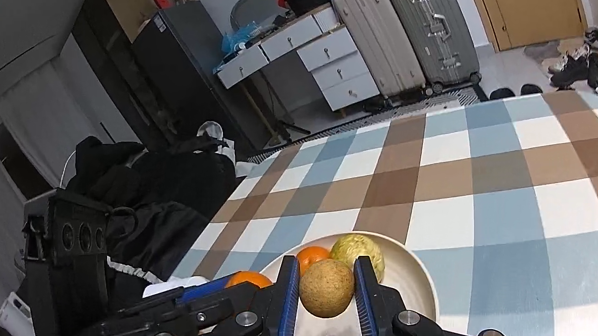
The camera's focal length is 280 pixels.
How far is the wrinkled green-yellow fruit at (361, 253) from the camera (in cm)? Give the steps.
Physical size: about 4.5 cm
Edge pixels: (335, 242), (384, 264)
Size in pixels = sqrt((384 - 335)^2 + (264 - 242)^2) = 54 px
Depth = focal length * physical size / size in pixels = 280 * 4.5 / 54 = 23.3 cm
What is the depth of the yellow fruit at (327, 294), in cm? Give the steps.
Physical size: about 2.7 cm
Edge pixels: (327, 259), (327, 318)
Size in pixels = 318 - 259 = 59 px
Depth = focal length * physical size / size in pixels = 280 * 2.7 / 59 = 12.8 cm
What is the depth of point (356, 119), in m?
1.856
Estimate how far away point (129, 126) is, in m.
2.499
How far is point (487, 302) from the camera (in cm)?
17.5
